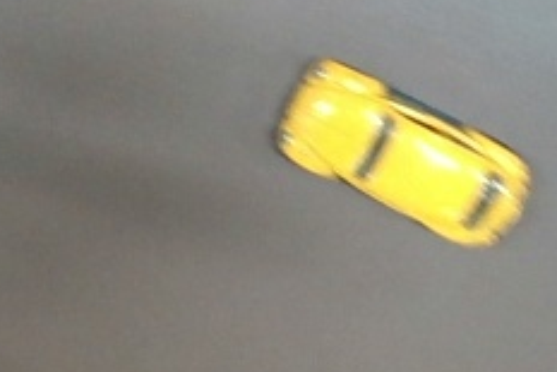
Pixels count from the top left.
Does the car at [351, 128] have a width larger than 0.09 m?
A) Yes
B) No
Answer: B)
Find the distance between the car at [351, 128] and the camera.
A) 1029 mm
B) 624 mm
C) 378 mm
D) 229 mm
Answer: C)
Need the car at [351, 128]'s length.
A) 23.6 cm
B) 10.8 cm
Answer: B)
